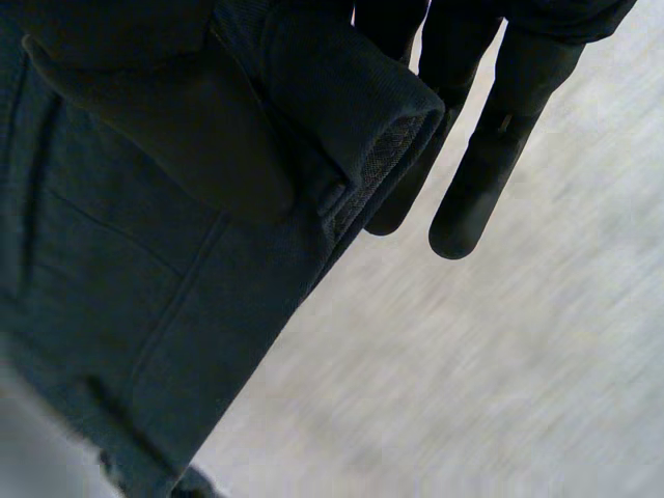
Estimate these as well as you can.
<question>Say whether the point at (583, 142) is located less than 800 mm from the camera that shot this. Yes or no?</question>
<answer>Yes.</answer>
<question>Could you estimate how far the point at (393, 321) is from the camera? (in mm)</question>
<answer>531 mm.</answer>
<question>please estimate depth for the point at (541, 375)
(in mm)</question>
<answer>508 mm.</answer>
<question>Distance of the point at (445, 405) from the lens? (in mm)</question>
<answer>510 mm.</answer>
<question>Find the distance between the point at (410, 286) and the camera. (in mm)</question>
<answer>536 mm.</answer>
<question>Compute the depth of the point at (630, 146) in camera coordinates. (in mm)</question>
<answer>548 mm.</answer>
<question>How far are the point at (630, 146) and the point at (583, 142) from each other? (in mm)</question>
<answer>61 mm.</answer>
